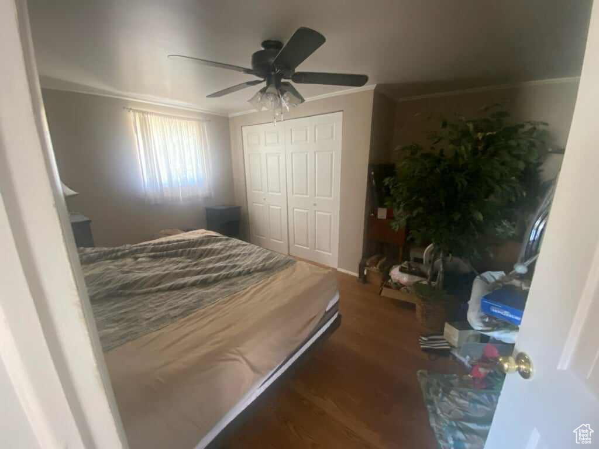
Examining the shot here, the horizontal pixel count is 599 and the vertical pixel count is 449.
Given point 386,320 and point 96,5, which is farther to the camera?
point 386,320

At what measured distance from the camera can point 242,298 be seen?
1.40 m

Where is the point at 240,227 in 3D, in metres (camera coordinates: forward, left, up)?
(4.21, 1.05, -0.05)

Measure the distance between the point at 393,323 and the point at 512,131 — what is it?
5.48ft

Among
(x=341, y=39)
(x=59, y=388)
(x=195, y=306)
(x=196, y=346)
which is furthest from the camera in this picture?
(x=341, y=39)

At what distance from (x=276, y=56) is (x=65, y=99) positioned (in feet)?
8.45

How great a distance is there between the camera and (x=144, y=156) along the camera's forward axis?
2980 mm

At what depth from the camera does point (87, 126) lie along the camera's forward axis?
259 centimetres

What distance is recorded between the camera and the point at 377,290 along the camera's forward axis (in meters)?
2.67

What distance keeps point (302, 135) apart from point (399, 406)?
291 centimetres

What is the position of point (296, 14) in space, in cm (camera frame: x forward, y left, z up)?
(133, 1, 118)

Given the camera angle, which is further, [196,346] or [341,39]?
[341,39]

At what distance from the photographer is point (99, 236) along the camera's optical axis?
9.23ft

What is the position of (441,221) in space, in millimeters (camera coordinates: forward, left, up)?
(1645, -987, 18)

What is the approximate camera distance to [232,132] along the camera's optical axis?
3908 millimetres

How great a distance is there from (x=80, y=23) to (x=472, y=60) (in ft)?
8.80

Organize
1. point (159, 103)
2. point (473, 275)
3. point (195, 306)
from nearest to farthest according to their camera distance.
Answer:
point (195, 306) < point (473, 275) < point (159, 103)

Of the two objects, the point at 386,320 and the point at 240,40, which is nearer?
the point at 240,40

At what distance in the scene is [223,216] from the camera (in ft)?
12.0

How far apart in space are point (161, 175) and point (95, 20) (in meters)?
1.99

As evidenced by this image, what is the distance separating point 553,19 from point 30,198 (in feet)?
7.57

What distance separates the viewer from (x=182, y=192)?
3.42 meters

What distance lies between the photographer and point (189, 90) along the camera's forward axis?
8.59ft
